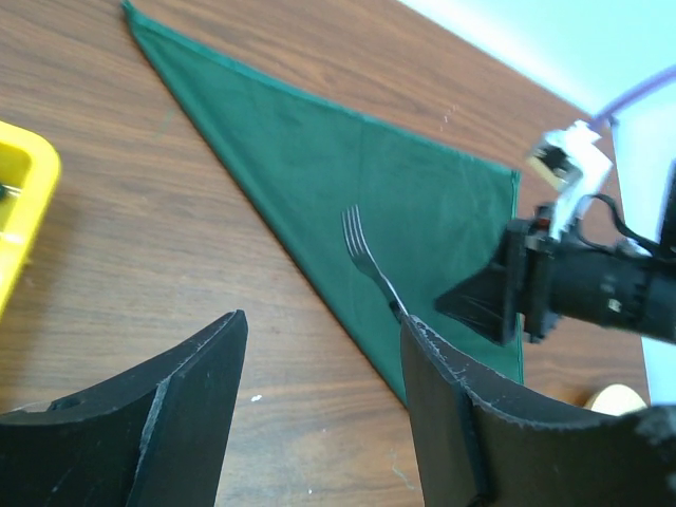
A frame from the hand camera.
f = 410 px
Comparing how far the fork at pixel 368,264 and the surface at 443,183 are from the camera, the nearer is the fork at pixel 368,264.
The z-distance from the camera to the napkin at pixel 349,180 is 0.411 meters.
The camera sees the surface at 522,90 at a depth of 0.620 meters.
